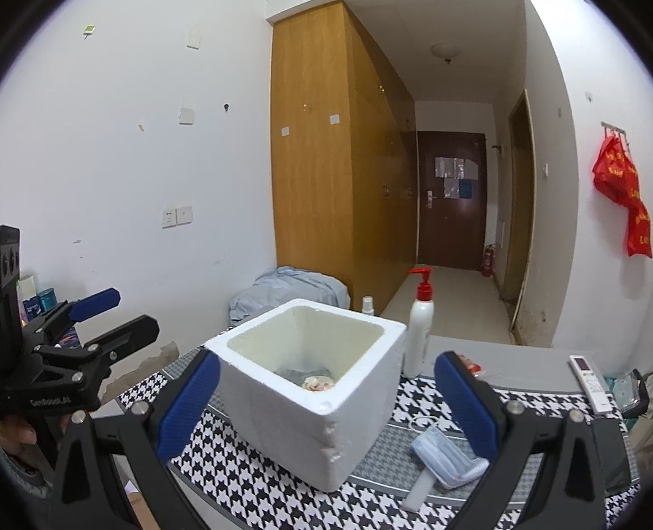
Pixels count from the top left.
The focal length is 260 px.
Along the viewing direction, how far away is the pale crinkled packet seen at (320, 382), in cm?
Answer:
Approximately 32 cm
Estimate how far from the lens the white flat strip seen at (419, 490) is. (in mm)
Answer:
Approximately 199 mm
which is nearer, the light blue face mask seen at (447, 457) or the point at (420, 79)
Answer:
The light blue face mask seen at (447, 457)
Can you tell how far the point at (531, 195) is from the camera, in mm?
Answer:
Approximately 1708 mm
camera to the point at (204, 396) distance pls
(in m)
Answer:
Approximately 0.09 m
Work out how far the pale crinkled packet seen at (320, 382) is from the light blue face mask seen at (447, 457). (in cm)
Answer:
Approximately 20 cm
